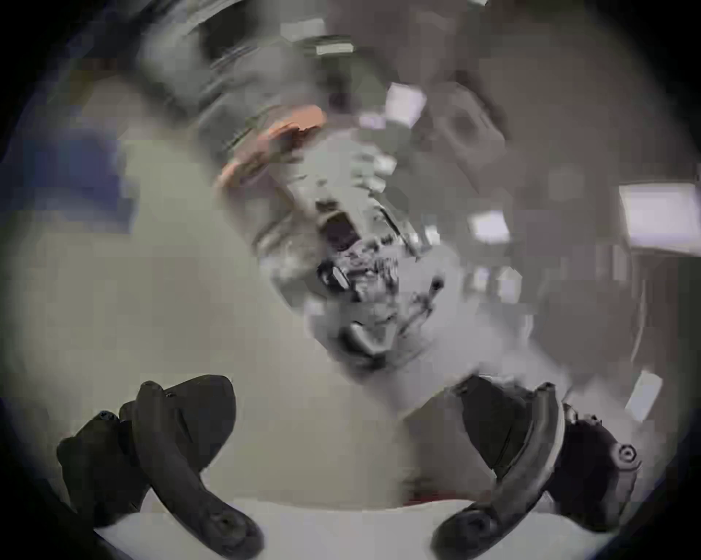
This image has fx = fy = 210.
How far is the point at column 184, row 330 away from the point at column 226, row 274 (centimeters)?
Just about 38.6 centimeters.

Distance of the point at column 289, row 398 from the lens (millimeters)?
The point at column 289, row 398 sits about 544 millimeters away.

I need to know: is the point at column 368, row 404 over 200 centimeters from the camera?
Nope

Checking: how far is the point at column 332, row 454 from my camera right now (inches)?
Roughly 17.7 inches.

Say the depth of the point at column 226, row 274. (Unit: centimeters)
75.2 centimeters or so.

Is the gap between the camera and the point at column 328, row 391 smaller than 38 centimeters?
Nope

